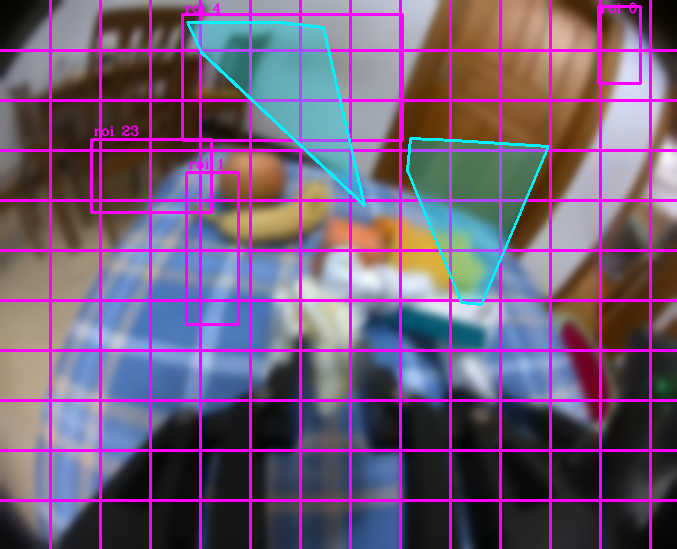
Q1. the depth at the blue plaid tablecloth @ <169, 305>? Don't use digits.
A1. Six inches

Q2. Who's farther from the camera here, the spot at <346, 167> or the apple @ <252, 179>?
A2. The spot at <346, 167>

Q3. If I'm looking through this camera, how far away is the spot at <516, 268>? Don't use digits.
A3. Fifteen inches

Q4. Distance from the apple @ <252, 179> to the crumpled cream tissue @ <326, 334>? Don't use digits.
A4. Seven inches

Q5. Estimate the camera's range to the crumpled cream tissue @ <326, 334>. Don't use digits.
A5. Four inches

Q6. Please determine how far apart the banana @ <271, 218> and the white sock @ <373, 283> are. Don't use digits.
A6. Four inches

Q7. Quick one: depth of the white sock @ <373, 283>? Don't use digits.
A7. Six inches

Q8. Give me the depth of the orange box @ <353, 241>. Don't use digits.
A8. Eight inches

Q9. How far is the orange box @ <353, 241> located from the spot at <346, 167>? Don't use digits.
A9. Fifty-six inches

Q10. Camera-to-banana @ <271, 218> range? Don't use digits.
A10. Eight inches

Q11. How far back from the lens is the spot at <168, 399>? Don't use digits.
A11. Five inches

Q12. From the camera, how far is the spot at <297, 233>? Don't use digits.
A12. Nine inches

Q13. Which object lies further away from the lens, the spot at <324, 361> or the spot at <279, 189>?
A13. The spot at <279, 189>

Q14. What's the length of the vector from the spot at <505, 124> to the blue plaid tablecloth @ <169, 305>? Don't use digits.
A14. Sixty-four inches

